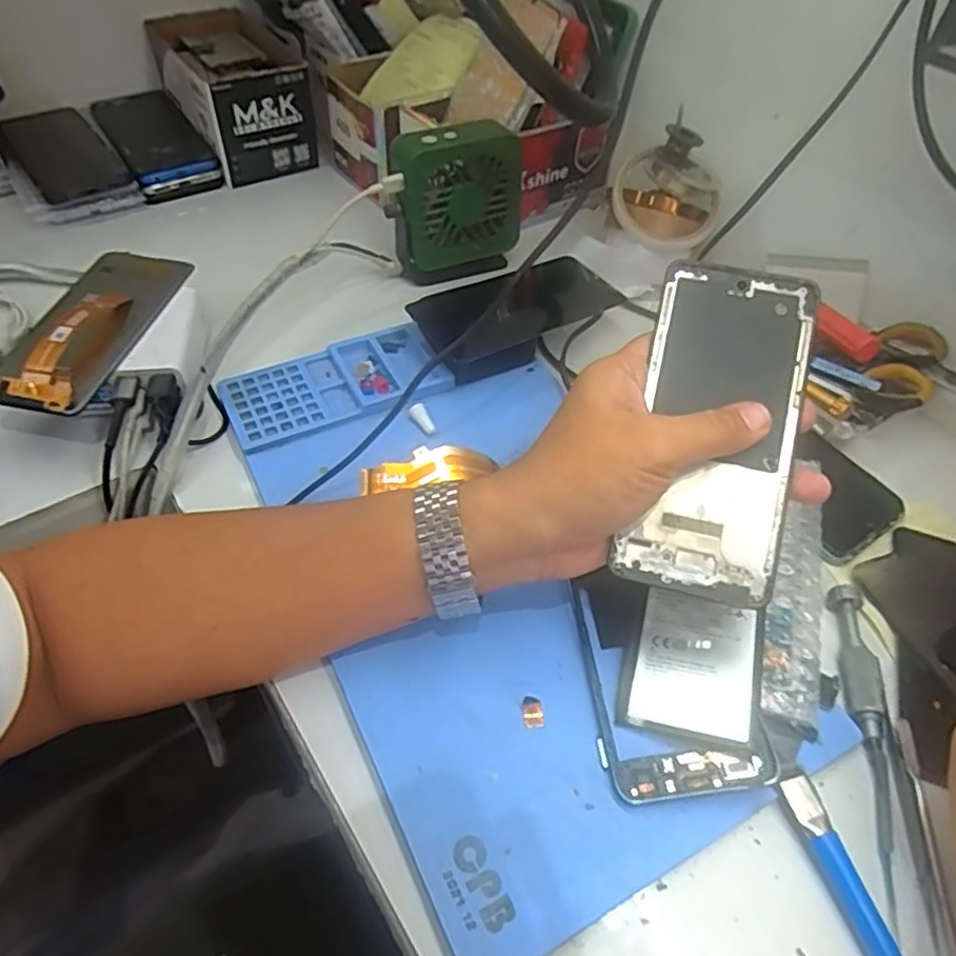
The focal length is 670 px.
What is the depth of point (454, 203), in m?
0.514
